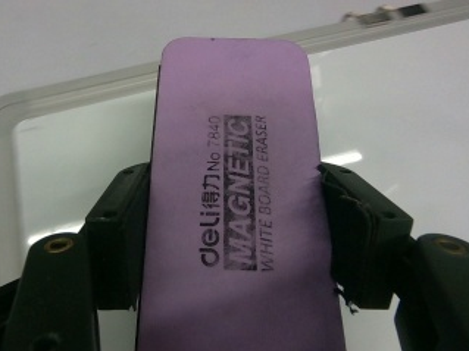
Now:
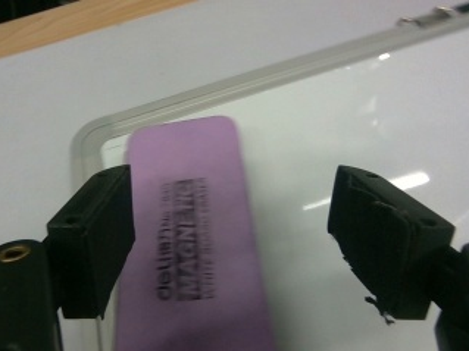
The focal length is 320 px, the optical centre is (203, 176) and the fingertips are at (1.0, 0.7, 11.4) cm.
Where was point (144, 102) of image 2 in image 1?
[70, 76]
